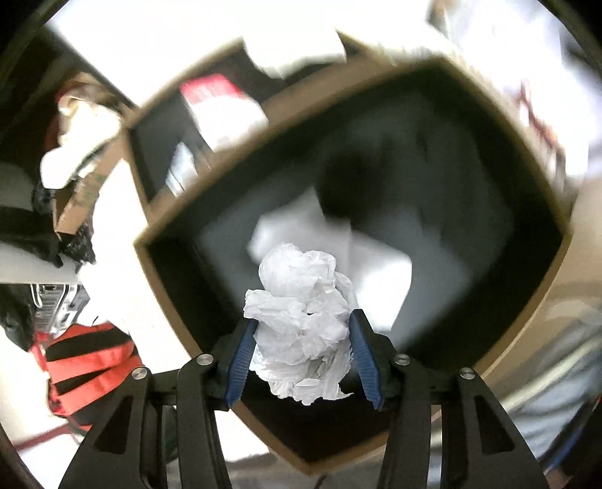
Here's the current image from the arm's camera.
How far from the camera would you say the spot at pixel 247,236 is, in centimeters?

about 20.3 centimetres

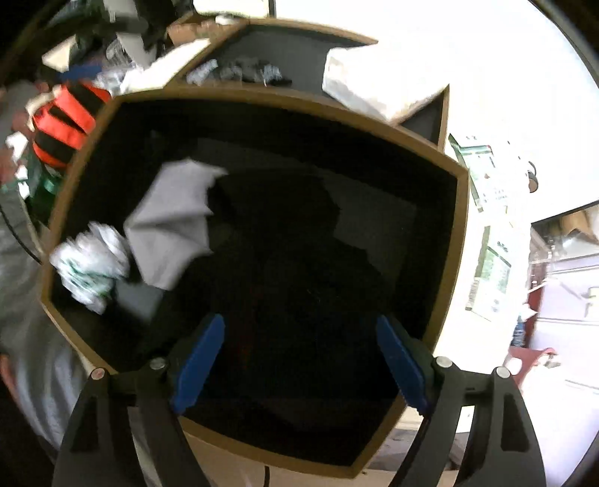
How far from the camera would you say the spot at pixel 144,349 is, in centimeters?

about 16.2 centimetres

